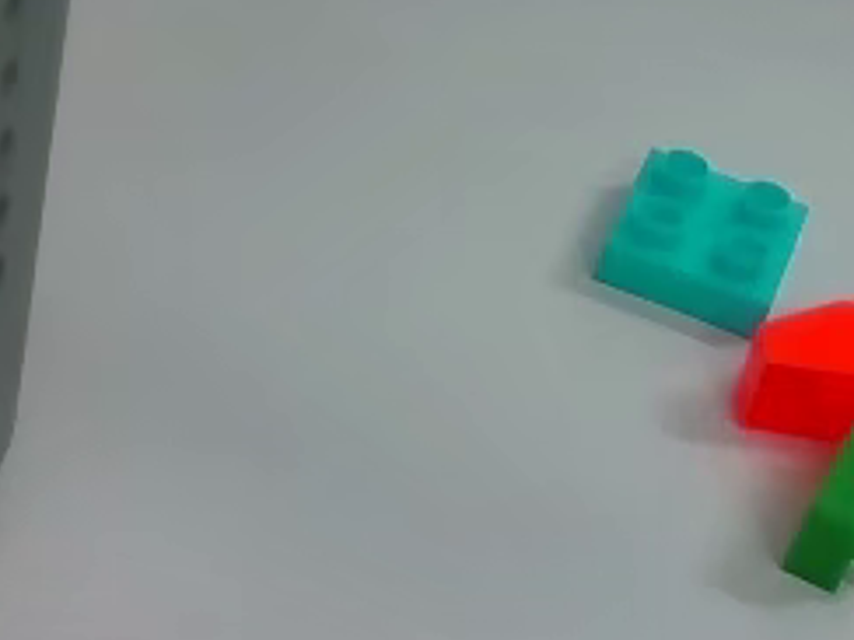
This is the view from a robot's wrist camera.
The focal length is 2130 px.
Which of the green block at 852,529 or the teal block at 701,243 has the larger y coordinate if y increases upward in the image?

the teal block

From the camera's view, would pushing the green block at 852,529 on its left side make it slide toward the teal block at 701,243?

no

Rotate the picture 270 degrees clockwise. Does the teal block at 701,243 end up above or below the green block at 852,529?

below

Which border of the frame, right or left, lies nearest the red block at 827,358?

right

